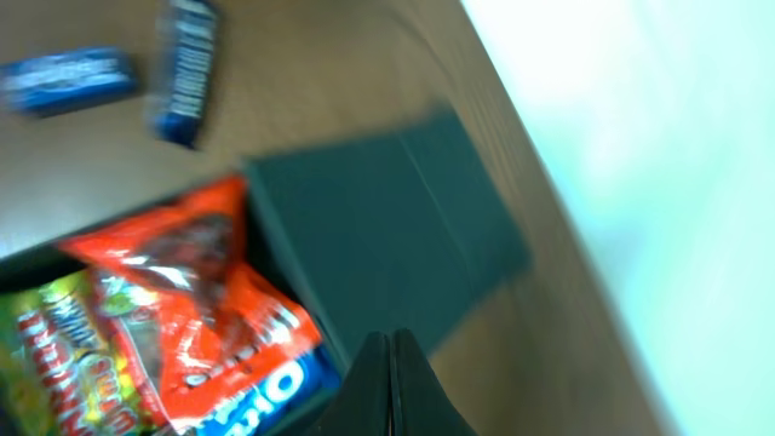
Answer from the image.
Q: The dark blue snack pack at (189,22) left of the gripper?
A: yes
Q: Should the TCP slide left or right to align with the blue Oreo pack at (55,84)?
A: left
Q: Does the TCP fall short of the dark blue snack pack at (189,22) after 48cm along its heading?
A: no
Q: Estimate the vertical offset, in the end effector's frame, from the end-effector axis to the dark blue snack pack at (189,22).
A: up 8.4cm
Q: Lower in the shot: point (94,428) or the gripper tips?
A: point (94,428)
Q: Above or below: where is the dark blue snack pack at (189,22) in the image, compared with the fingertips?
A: above
